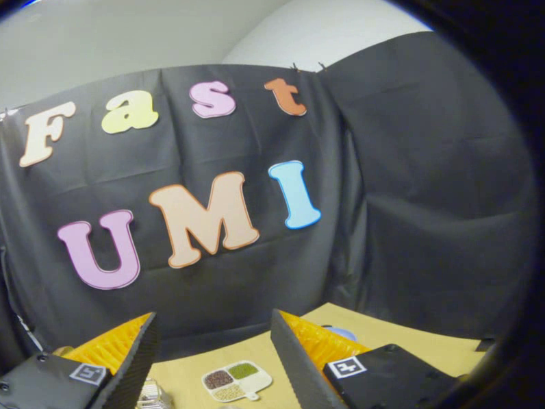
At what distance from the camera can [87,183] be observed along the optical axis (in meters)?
0.559

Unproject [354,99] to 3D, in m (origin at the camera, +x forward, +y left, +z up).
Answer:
(1.068, -0.493, 0.668)

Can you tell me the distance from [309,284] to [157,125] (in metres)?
0.941

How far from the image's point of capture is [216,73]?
0.905m

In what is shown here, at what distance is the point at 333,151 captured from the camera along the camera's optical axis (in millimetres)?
1070

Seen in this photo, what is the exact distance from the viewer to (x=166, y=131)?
28.67 inches

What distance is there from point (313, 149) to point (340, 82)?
0.586 metres

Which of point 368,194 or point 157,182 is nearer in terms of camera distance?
point 157,182

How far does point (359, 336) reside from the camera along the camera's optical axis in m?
0.522

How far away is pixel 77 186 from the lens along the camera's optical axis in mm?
538

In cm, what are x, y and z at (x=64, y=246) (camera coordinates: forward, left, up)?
(47.8, 65.7, -14.1)

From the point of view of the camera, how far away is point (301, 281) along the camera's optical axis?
0.856 meters

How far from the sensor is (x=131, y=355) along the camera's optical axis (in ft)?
0.208

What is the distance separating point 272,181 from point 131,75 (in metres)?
0.859

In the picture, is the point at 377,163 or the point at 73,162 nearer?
the point at 73,162

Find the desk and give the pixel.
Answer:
(389, 335)

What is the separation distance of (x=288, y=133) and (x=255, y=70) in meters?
0.485

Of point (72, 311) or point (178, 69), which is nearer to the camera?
point (72, 311)
